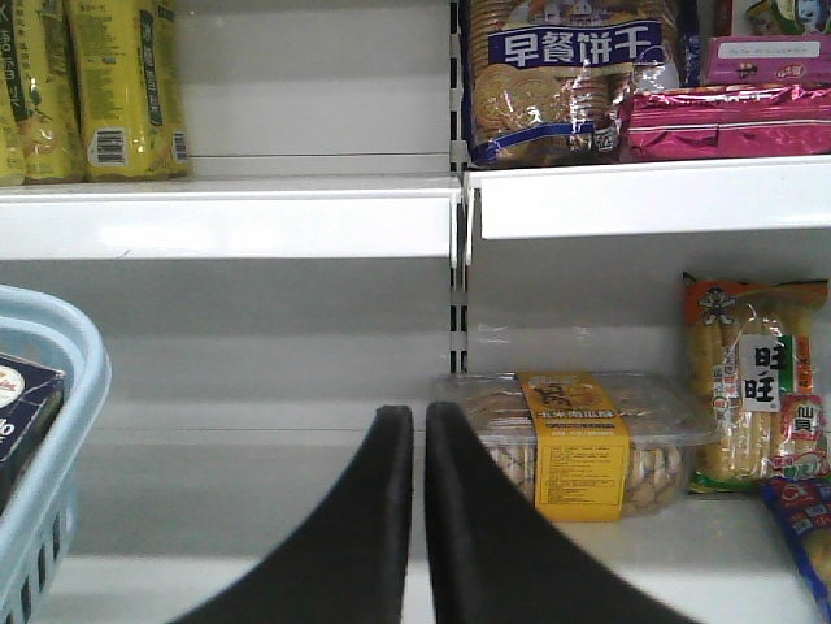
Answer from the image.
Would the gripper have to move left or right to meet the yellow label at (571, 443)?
right
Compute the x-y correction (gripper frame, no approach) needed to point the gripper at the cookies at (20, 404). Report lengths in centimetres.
15.9 left; 6.8 down
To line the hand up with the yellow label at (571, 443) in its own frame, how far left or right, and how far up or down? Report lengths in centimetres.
12.7 right; 22.3 down
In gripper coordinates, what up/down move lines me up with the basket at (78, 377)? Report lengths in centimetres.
7.4 down
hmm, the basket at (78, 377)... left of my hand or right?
left
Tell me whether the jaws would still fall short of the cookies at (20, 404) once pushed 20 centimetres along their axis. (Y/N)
N.
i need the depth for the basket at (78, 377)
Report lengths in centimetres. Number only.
29.9
